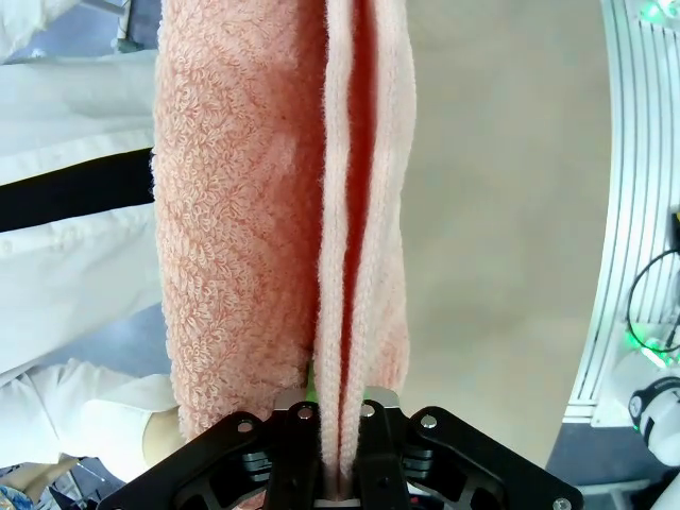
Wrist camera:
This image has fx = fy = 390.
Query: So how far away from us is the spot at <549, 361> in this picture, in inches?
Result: 20.5
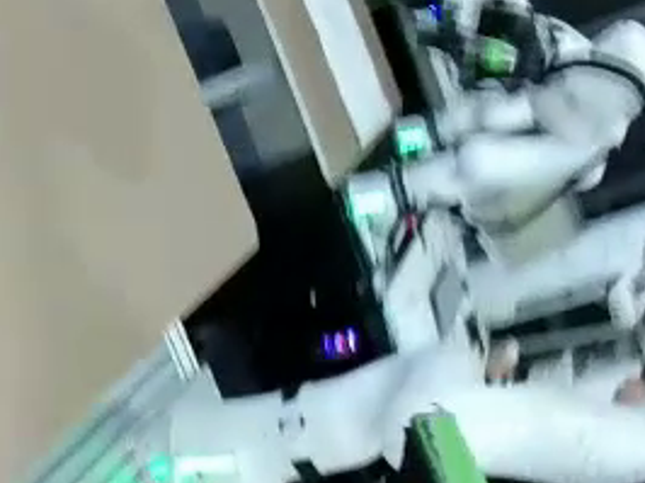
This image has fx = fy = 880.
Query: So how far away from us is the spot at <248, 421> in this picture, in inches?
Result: 42.8
